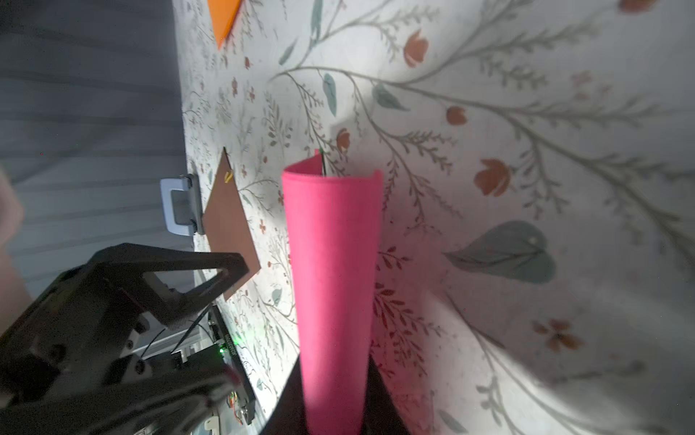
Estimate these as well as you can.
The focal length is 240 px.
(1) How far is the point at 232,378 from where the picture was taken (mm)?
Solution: 132 millimeters
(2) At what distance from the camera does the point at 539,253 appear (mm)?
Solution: 75 millimeters
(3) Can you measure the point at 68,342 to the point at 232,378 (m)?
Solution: 0.077 meters
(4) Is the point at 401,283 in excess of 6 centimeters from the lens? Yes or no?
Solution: yes
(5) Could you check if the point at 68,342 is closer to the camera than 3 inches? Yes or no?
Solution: no
